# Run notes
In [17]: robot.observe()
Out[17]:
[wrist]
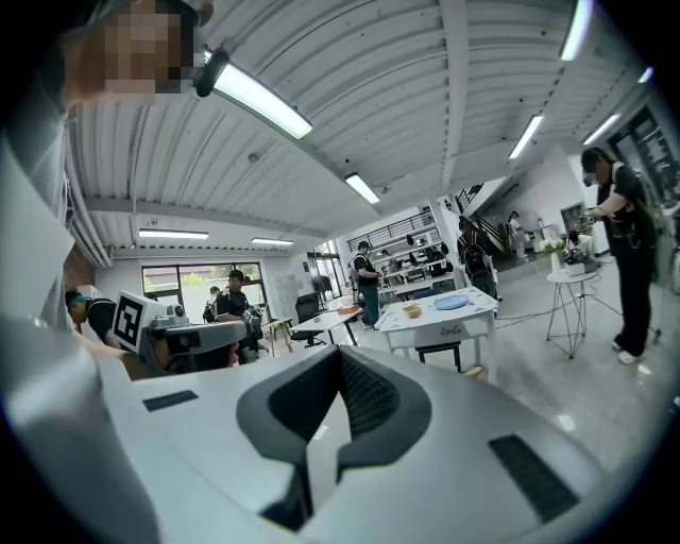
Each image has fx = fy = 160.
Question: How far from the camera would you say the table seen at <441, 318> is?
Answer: 0.83 m

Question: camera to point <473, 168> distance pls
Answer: 2.80 m

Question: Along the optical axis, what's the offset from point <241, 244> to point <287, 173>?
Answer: -2.06 m

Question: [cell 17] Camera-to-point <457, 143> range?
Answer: 1.75 m

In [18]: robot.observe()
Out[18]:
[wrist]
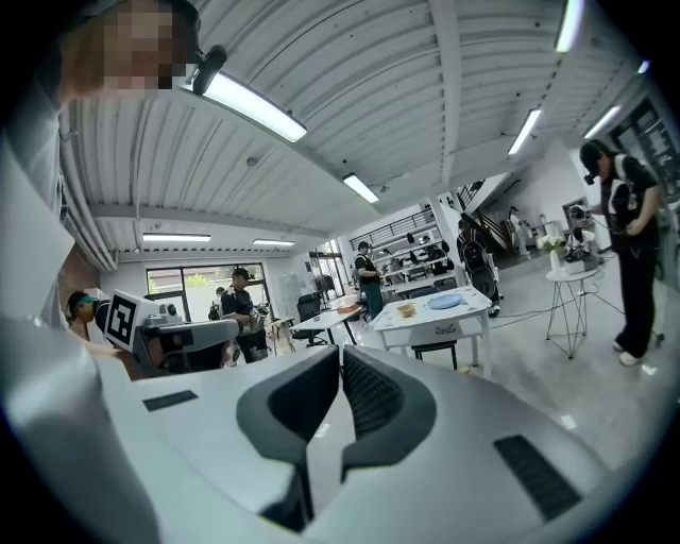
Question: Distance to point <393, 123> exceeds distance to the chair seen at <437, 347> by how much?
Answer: 0.51 m

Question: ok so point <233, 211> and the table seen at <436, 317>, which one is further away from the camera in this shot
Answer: point <233, 211>

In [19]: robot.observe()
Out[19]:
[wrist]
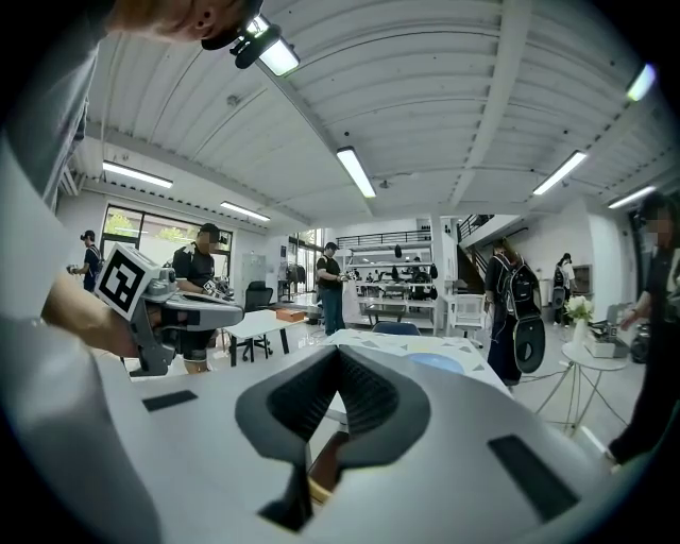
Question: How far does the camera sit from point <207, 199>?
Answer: 2.88 m

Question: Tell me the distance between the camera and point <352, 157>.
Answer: 1.62 m

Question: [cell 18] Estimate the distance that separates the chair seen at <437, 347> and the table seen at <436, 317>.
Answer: 0.48 m

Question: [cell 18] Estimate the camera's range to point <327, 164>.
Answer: 2.15 m

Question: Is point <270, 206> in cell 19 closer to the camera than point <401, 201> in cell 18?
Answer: yes

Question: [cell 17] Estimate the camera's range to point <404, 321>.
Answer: 0.98 m

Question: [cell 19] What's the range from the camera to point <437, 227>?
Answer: 3.29 m

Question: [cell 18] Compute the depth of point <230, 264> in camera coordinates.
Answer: 4.38 m

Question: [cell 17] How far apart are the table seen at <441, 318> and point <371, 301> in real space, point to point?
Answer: 2.35 m

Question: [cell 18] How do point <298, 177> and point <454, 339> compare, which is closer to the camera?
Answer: point <454, 339>

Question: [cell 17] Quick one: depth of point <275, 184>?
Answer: 2.27 m

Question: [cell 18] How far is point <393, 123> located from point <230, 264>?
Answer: 5.26 m

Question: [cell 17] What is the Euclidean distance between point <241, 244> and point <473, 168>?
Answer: 6.41 m

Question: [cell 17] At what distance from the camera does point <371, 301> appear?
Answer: 3.15 m

